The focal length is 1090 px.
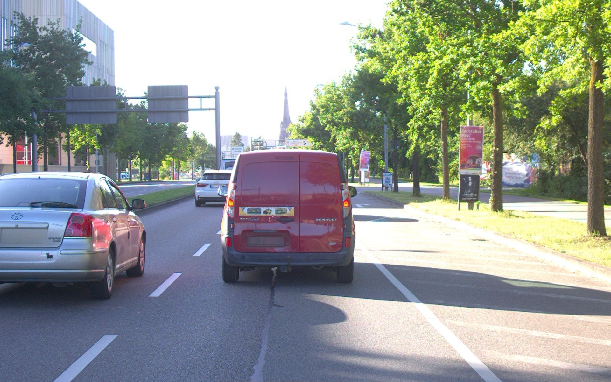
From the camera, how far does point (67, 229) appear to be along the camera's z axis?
1114 cm

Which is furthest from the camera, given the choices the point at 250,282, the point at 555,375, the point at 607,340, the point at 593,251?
the point at 593,251

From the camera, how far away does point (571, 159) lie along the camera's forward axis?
51854 mm

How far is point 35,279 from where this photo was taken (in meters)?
10.9

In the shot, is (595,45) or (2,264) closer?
(2,264)

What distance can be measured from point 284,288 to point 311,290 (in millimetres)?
457

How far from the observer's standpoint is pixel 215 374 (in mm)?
8057

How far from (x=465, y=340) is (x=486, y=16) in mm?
20240

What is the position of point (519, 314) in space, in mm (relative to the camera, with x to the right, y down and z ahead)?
(2306, 1346, 11614)

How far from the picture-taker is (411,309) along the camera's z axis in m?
12.0

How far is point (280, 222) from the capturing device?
531 inches

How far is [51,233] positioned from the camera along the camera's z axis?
36.2 ft

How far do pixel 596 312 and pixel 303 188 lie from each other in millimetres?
3815

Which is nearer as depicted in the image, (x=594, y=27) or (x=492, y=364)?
(x=492, y=364)

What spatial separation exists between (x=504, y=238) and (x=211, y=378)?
16.2 meters

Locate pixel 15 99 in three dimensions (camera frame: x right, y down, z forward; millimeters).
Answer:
(-18289, -5497, 69140)

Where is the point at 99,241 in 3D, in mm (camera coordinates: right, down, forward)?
(-2127, 560, 11390)

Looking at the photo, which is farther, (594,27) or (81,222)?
(594,27)

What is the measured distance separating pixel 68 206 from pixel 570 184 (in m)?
43.0

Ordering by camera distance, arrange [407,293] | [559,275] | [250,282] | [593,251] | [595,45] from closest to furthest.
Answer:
1. [407,293]
2. [250,282]
3. [559,275]
4. [593,251]
5. [595,45]

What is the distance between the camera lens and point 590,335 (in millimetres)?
10129

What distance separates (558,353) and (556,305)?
330cm

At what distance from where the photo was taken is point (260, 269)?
13456 millimetres
